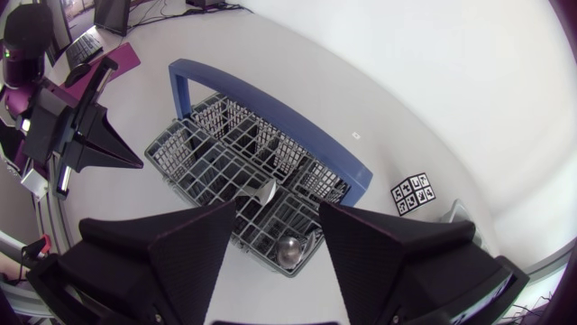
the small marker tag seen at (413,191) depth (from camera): 12.3 inches
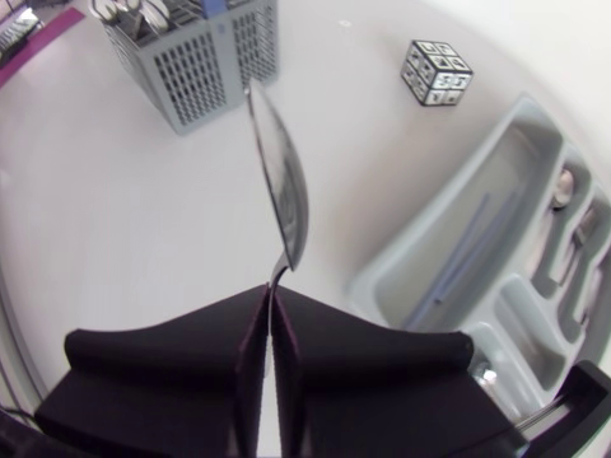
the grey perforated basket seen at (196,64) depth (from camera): 8.4 inches
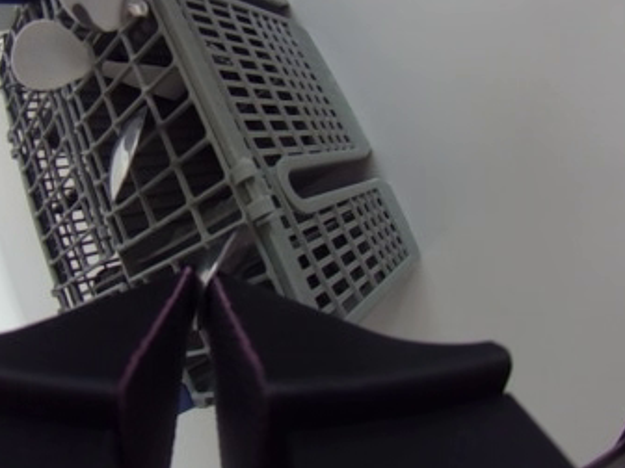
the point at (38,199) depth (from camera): 7.6 inches
